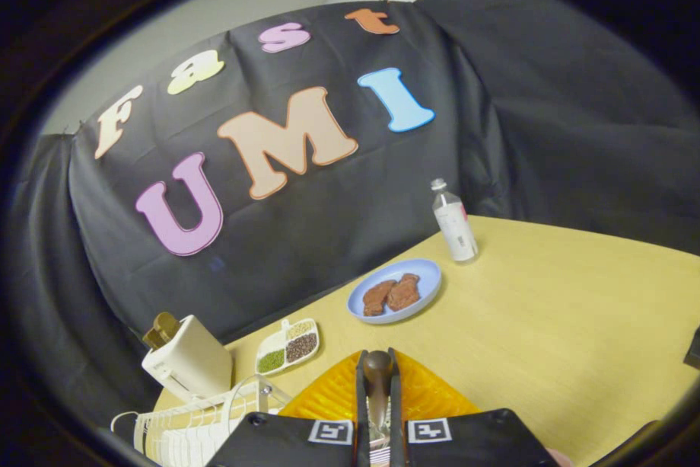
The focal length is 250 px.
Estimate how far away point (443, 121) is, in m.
0.761
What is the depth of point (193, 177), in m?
0.581
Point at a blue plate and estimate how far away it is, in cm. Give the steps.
Location: (421, 267)
Opposite edges: (349, 311), (440, 274)
Size in the image = √((440 − 349)² + (311 − 274)²) = 98 px
Actual size ≈ 20.8 cm
Distance from the camera = focal length × actual size ÷ size in the image = 250 × 20.8 ÷ 98 = 53.1 cm
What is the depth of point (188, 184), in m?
0.580
